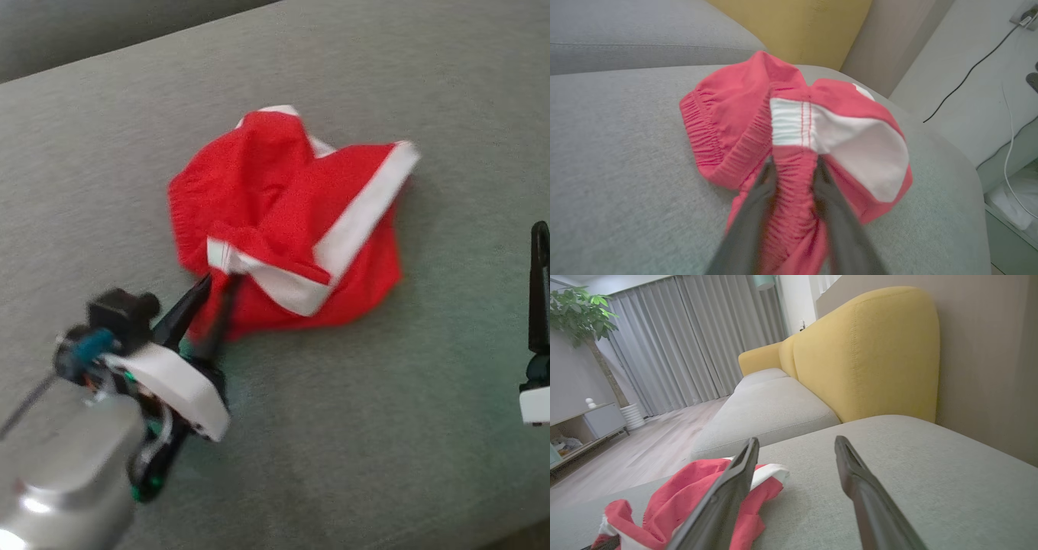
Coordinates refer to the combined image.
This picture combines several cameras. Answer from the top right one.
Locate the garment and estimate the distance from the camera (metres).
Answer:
(732, 99), 0.125 metres

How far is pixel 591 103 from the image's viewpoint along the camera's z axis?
0.511ft

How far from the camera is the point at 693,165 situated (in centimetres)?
13.7

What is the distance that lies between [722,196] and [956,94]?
1.070m

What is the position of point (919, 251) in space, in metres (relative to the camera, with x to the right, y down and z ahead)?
(0.112, 0.101, 0.157)

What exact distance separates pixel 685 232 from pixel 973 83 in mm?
1103

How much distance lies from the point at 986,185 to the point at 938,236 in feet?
2.414

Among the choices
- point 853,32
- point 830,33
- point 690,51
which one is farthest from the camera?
point 853,32

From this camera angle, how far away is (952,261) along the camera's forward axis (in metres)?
0.165

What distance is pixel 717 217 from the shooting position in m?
0.115

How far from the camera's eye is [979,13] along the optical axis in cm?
71.4

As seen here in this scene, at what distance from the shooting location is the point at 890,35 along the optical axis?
0.712m

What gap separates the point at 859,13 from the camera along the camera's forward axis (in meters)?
0.671

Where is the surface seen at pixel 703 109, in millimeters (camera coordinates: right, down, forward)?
(-64, -19, 132)

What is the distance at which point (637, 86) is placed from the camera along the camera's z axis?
7.72 inches

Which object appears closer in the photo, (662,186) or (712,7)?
(662,186)

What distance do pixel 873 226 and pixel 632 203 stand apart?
6.85 inches

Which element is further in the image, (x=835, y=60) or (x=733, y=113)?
(x=835, y=60)
